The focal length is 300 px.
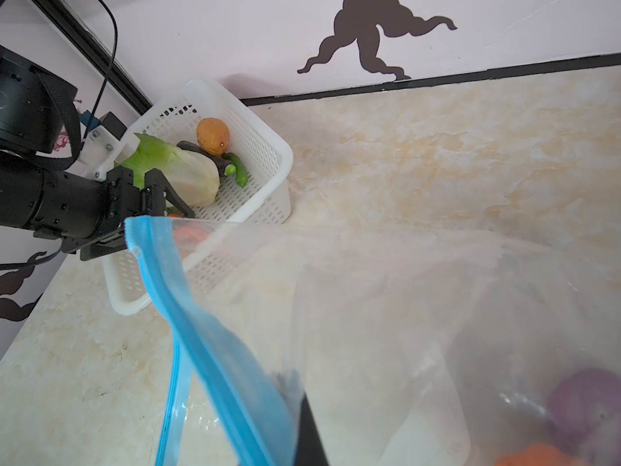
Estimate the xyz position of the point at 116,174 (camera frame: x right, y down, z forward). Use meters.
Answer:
(-0.198, -0.056, 0.282)

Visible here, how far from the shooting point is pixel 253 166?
47.6cm

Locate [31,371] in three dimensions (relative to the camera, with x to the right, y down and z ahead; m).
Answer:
(-0.464, 0.216, 0.461)

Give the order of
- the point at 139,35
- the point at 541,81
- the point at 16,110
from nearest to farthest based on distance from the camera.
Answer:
the point at 16,110
the point at 541,81
the point at 139,35

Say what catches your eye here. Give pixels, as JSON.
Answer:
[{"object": "bag", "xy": [375, 310]}]

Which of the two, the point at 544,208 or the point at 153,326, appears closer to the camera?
the point at 544,208

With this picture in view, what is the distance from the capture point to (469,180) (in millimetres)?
366

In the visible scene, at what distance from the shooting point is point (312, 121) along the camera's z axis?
504 mm

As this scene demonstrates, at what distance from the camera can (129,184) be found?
28.3cm

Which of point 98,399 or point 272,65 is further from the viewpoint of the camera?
point 272,65

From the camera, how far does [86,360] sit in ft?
1.422

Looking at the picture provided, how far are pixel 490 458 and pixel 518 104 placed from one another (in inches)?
14.22

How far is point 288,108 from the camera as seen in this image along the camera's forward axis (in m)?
0.542

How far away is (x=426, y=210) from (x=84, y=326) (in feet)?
1.800

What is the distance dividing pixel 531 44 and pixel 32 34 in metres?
0.865

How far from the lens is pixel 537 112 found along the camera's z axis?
1.234ft

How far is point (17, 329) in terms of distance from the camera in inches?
22.42

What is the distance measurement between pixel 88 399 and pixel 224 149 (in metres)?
0.400
